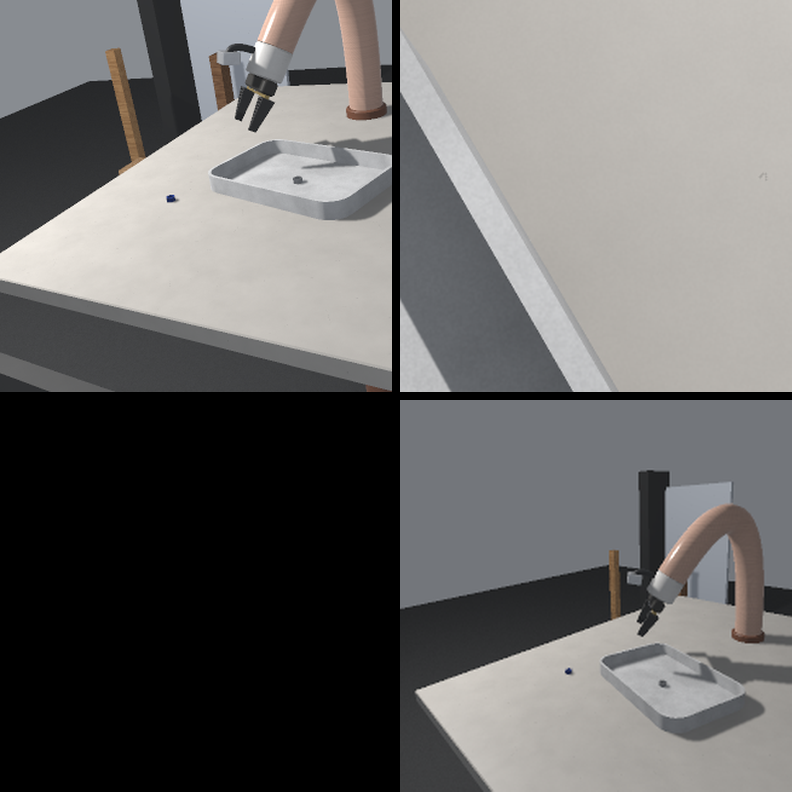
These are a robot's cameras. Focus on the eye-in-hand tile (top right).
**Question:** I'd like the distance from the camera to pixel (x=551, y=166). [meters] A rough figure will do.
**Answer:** 0.21 m.

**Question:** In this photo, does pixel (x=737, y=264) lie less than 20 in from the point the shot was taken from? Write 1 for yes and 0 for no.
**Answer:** 1

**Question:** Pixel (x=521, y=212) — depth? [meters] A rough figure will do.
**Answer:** 0.21 m.

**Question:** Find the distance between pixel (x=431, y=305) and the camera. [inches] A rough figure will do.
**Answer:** 8 in.

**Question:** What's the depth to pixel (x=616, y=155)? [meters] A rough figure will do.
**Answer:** 0.21 m.

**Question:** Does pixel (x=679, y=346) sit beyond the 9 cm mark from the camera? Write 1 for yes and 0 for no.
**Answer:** 1

